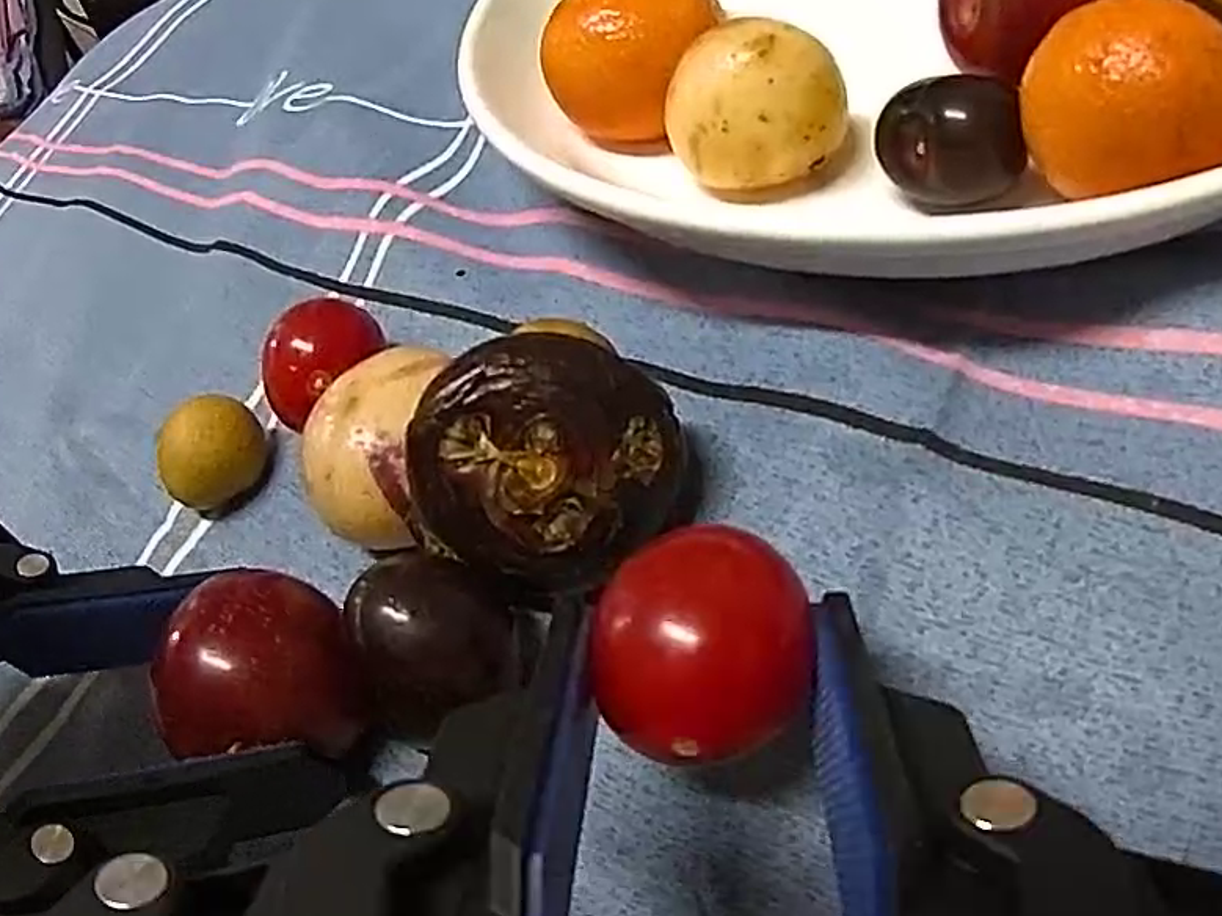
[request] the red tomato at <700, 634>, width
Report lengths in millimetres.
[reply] 26mm
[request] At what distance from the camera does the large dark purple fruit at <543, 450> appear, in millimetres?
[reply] 148mm
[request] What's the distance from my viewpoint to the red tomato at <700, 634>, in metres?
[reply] 0.108m
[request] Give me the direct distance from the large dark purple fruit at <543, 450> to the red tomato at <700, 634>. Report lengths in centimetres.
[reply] 5.0cm
